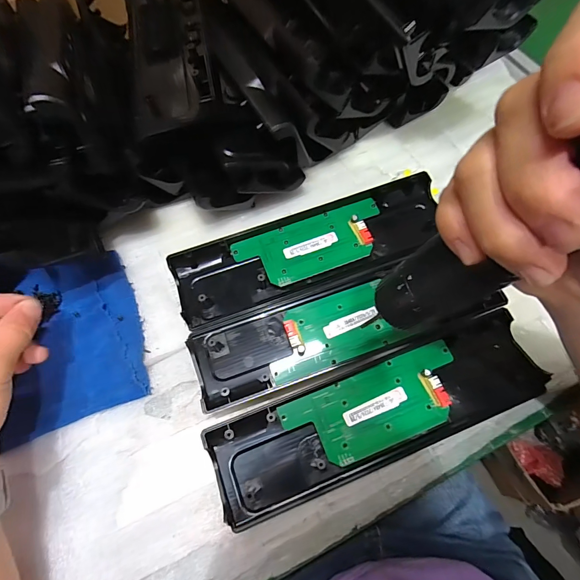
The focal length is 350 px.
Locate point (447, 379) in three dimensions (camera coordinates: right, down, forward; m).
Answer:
(0.121, 0.069, 0.272)

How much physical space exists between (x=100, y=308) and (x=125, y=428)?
10.2 cm

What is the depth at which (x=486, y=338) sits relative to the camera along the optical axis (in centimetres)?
27.8

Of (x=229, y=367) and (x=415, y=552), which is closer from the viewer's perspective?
(x=229, y=367)

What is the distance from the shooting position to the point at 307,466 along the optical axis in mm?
252

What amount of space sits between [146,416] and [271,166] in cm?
22.5

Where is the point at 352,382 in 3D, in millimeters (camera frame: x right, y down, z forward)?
(47, 69, 266)

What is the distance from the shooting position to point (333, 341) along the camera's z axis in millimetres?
280

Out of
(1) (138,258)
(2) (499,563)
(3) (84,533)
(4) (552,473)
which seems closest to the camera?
(3) (84,533)

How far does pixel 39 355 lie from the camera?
24.0 cm

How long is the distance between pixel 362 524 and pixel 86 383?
0.751 feet

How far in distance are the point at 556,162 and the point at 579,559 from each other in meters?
1.194

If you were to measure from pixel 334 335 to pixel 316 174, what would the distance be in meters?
0.174

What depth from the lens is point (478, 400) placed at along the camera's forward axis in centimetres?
27.0

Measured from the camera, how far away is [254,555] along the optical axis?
0.773 ft

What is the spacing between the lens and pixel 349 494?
9.79 inches

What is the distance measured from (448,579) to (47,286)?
0.440 m

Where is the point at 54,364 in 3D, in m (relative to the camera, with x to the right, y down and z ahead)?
(-0.187, 0.059, 0.280)

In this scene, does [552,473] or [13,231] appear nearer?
[13,231]

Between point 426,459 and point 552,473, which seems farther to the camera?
point 552,473

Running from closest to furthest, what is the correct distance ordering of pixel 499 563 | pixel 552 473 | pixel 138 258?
pixel 138 258
pixel 499 563
pixel 552 473

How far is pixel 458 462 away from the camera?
25.8 cm

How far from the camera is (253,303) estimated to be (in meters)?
0.304
